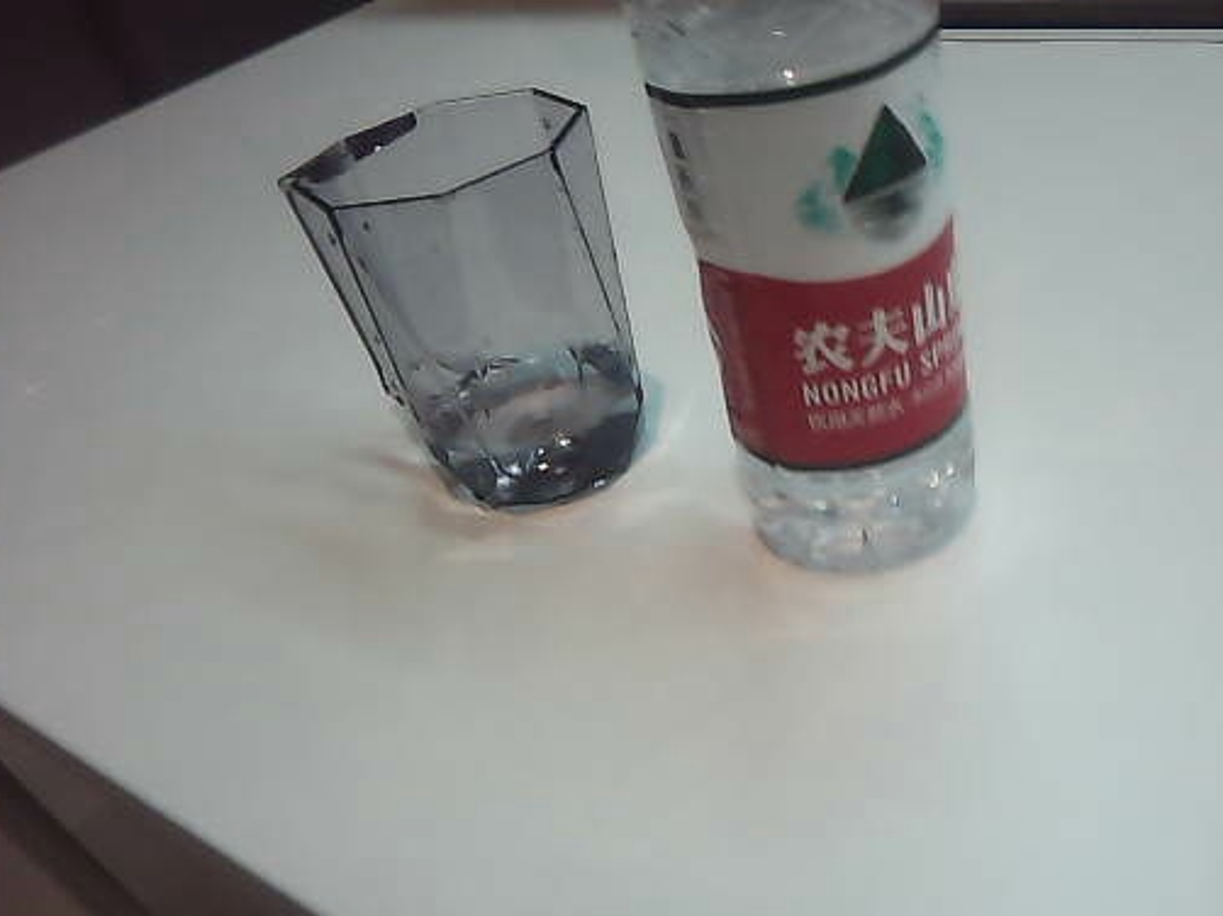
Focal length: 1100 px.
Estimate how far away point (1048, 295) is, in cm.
38.3
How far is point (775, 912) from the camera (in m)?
0.22
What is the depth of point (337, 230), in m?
0.28
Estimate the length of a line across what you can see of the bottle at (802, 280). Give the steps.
Physical size ≈ 5.7 cm
Opposite edges: (703, 288), (954, 268)
Size in pixels = sqrt((954 - 703)^2 + (288 - 268)^2) = 252 px
